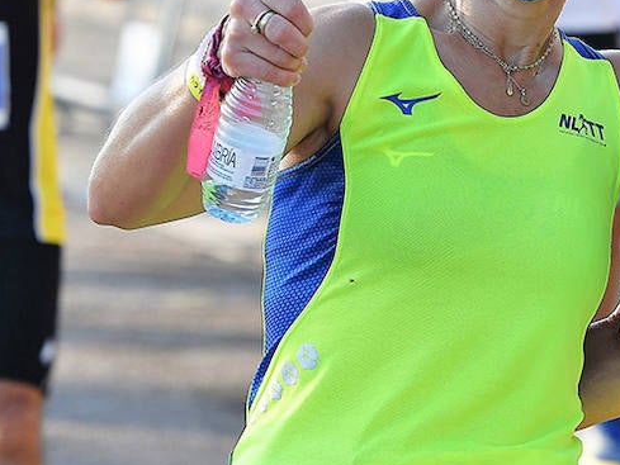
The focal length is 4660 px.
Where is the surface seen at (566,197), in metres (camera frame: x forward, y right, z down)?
(6.22, 0.34, -0.05)

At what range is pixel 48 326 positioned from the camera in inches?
405

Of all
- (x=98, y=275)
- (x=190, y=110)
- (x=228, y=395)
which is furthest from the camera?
(x=98, y=275)

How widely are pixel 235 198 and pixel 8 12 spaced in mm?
4995

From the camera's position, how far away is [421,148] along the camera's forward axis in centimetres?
613

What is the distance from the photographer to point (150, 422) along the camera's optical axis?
15239 mm

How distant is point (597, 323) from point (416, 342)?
2.69 feet

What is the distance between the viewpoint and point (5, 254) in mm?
10279

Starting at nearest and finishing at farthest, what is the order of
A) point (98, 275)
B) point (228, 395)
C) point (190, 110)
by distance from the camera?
point (190, 110), point (228, 395), point (98, 275)

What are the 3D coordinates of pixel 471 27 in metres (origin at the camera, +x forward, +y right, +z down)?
(6.41, 0.22, -0.28)

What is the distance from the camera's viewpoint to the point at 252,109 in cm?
563

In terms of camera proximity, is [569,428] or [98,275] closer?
[569,428]

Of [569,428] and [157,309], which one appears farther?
[157,309]

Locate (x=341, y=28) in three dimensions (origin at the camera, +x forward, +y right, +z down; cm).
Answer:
(624, 4, -27)

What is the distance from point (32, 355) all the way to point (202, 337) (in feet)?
24.1

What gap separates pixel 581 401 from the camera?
6560 mm

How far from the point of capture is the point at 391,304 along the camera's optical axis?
6.08m

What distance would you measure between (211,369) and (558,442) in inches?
409

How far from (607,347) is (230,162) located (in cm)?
126

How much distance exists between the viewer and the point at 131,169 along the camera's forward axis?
6140 millimetres

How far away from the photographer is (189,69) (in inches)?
235

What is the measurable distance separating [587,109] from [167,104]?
65 centimetres

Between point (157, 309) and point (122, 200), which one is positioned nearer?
point (122, 200)
